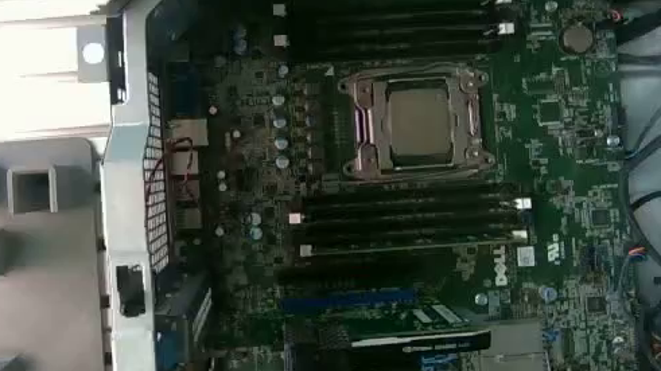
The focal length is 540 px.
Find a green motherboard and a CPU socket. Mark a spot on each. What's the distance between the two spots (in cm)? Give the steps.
Green motherboard: at (489, 230), depth ~ 35.7 cm
CPU socket: at (416, 113), depth ~ 35.4 cm
Gap across the image ~ 9.3 cm
Depth gap = 35.7 - 35.4 = 0.3 cm
Distance = sqrt(gap across the image**2 + depth gap**2) = sqrt(9.3**2 + 0.3**2) = 9.3 cm
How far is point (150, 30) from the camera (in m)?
0.23
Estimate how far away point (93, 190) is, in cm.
37.1
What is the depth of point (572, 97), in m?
0.36
